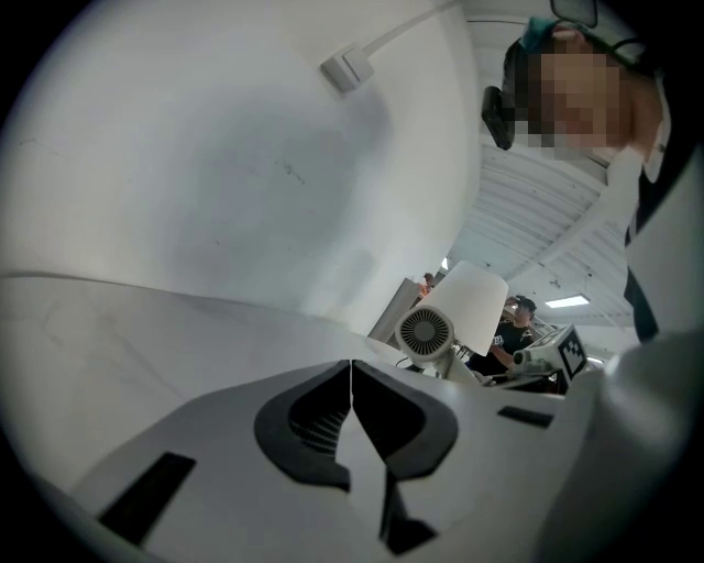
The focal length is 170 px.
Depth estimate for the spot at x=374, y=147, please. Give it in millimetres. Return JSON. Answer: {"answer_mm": 386}
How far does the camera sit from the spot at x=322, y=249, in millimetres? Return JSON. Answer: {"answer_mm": 456}
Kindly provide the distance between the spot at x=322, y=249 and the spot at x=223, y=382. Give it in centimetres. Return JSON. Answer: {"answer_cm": 37.5}
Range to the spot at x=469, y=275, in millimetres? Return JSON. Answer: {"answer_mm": 334}
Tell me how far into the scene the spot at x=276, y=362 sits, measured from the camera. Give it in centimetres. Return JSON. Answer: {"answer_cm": 28.0}
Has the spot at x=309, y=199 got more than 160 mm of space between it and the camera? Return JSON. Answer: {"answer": true}
